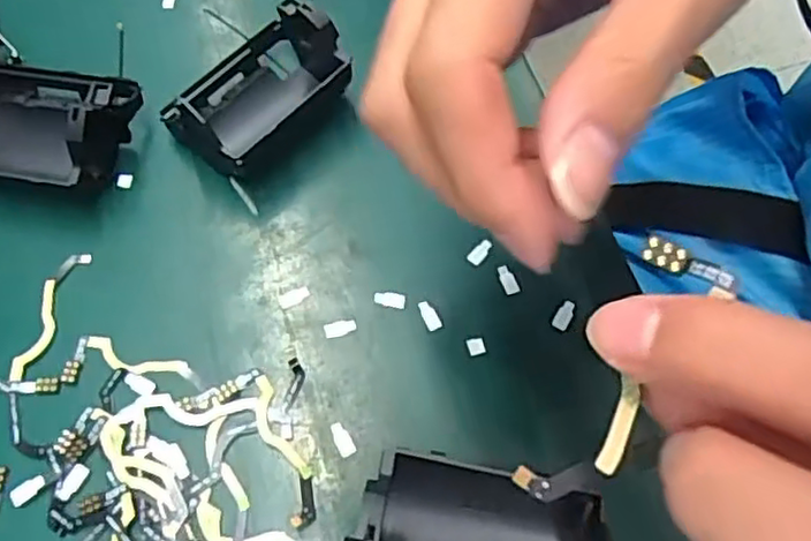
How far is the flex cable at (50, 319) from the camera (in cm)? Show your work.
Opposite edges: (76, 254), (14, 383)
True span ≈ 5.3 cm
Span in the image = √((76 - 14)² + (383 - 254)²) = 143 px
Focal length ≈ 730 px
Depth = focal length × true span / span in the image = 730 × 5.3 / 143 = 27.1 cm
